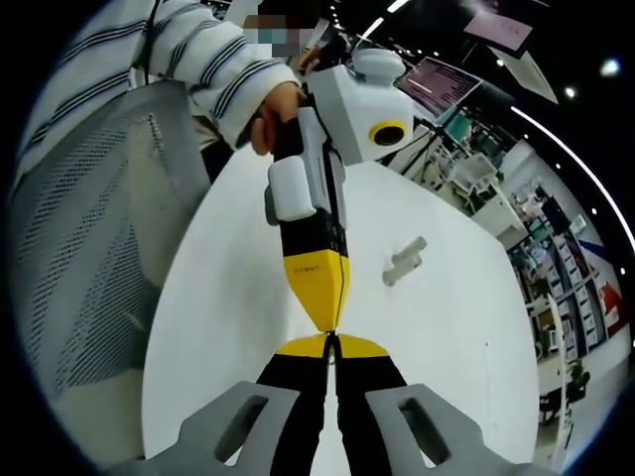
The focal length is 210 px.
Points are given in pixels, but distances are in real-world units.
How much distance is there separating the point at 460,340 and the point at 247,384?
0.400m

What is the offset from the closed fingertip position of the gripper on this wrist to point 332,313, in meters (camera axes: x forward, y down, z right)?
(-0.017, -0.024, -0.001)

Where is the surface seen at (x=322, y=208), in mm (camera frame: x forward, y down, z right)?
(109, -18, -2)

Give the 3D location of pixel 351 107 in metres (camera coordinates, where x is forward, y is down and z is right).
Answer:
(0.106, -0.080, 0.015)

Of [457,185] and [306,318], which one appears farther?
[457,185]

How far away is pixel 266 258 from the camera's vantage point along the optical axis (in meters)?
0.244

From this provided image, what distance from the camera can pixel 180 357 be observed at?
0.140 metres

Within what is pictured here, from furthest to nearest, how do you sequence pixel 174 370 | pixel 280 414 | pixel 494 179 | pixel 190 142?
pixel 494 179
pixel 190 142
pixel 174 370
pixel 280 414

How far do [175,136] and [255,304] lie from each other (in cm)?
22.2

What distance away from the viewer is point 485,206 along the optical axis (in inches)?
101.99

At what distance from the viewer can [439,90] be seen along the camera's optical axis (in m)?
0.485

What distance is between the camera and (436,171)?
2.406 m

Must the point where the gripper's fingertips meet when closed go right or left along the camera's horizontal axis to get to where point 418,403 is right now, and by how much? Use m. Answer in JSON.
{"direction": "right", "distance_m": 0.024}

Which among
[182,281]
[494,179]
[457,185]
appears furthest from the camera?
[494,179]

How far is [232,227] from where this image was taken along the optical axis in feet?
0.806

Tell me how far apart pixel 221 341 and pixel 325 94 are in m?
0.221

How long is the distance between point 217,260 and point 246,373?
126 millimetres

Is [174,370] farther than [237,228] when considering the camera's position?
No

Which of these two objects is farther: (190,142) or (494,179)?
(494,179)

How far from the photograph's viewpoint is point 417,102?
557mm

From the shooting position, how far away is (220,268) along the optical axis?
0.211m

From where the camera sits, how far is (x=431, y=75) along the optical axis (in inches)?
20.14

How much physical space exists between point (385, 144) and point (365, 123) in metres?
0.028

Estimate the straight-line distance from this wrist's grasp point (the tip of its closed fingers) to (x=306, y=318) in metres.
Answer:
0.104

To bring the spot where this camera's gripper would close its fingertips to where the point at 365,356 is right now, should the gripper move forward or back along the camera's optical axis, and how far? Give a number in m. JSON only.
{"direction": "back", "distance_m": 0.044}

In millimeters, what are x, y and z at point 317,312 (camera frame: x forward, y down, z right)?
(110, 38, -5)

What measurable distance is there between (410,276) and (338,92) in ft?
1.017
